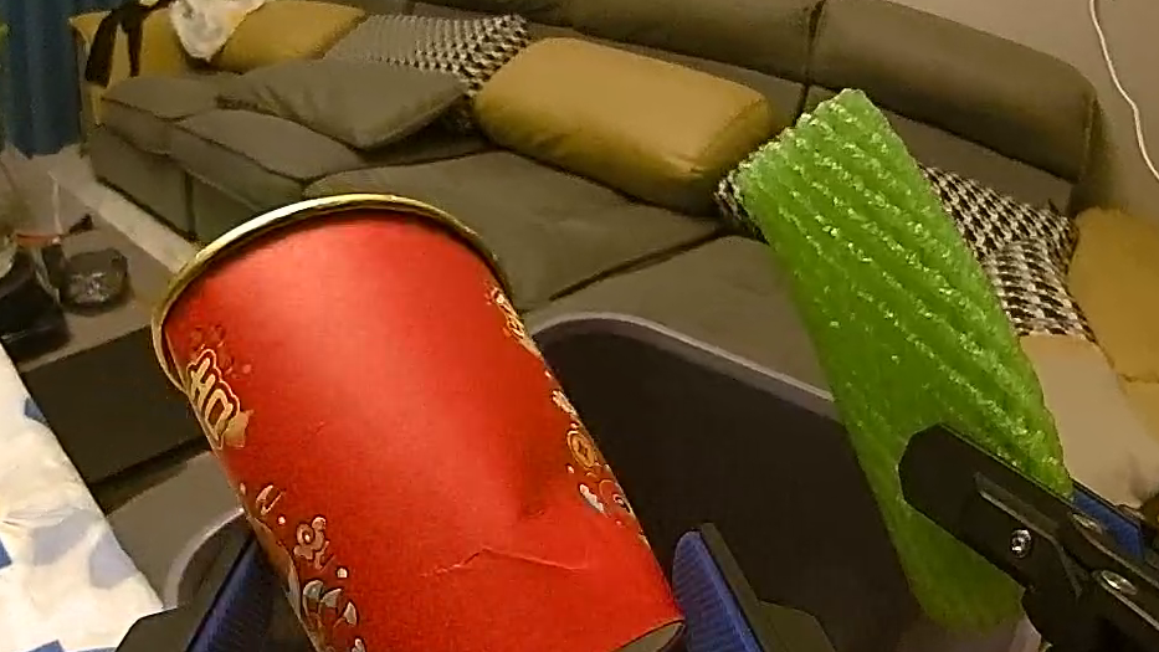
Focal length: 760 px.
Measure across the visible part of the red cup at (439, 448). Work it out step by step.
Physical span ≈ 4.9 cm
Edge pixels: (263, 543), (557, 385)
Span in pixels = √((557 - 263)² + (543 - 385)²) = 334 px
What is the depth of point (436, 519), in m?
0.093
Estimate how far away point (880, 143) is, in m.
0.139
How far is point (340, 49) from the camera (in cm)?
207.4
